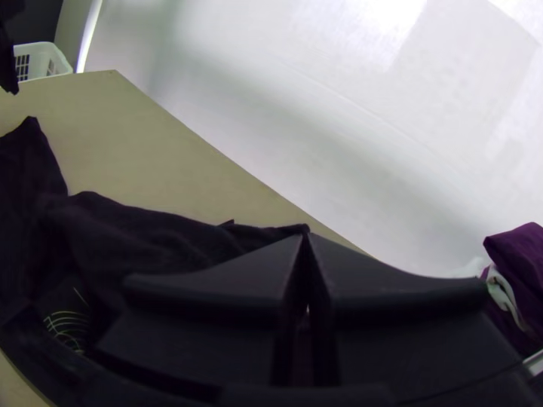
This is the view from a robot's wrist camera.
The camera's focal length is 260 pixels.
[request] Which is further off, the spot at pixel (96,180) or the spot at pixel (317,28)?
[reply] the spot at pixel (317,28)
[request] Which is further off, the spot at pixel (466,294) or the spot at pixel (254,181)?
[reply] the spot at pixel (254,181)
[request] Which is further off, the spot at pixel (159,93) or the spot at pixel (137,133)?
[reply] the spot at pixel (159,93)
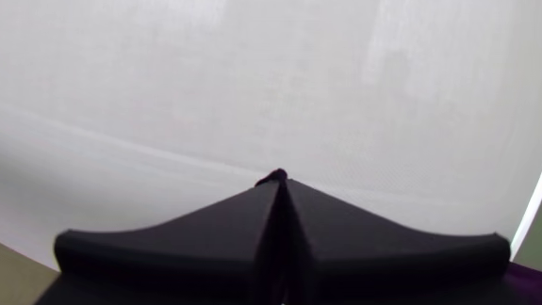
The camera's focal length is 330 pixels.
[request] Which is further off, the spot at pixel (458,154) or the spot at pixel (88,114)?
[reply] the spot at pixel (458,154)
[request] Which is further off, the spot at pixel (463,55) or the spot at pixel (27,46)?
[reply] the spot at pixel (463,55)
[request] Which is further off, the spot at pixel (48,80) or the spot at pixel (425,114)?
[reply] the spot at pixel (425,114)
